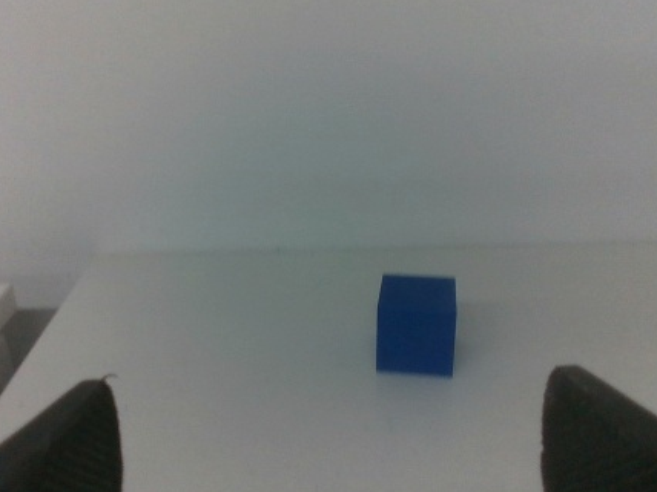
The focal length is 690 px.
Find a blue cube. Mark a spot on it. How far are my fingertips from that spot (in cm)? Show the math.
Where the fingertips would meet: pixel (338, 415), depth ≈ 11.9 cm
Blue cube: pixel (416, 322), depth ≈ 44.8 cm
Ahead = object depth - fingertip depth = 44.8 - 11.9 = 32.9 cm
Right of the fingertips ≈ 6.1 cm
Down from the fingertips ≈ 1.9 cm
Total distance = √(ahead² + right² + down²) = √(32.9² + 6.1² + 1.9²) = 33.5 cm
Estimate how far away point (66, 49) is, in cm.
57.4
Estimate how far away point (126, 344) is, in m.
0.513
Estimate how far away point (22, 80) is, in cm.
58.5
